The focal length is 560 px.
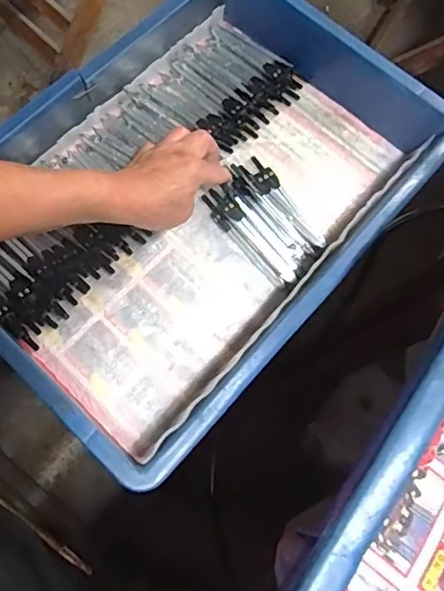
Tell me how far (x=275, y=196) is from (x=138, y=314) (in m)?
0.17

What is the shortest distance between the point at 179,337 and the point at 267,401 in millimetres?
133

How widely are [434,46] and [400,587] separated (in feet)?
2.79

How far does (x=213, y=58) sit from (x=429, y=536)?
46.3cm

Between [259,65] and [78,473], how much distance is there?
665 millimetres

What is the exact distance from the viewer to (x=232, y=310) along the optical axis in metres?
0.50

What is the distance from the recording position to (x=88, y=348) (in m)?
0.47

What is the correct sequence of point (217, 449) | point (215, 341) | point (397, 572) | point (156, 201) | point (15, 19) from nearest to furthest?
point (397, 572)
point (156, 201)
point (215, 341)
point (217, 449)
point (15, 19)

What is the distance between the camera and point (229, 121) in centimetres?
53.7

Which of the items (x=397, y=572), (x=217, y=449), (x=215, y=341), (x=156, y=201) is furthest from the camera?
(x=217, y=449)

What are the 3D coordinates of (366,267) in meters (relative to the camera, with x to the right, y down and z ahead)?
(0.143, -0.031, 0.583)

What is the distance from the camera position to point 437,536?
312 millimetres

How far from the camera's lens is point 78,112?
1.623 ft

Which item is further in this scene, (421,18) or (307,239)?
(421,18)

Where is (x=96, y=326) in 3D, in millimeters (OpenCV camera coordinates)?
(-110, 26, 477)

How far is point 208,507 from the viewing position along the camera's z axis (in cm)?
53.5

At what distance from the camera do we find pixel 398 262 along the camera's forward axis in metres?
0.57

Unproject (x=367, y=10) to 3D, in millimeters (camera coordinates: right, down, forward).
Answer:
(316, -627, 1206)

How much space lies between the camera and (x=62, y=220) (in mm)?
387

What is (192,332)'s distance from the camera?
0.49 m

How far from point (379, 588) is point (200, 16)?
50.3 centimetres

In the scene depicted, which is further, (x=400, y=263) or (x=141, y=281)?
(x=400, y=263)
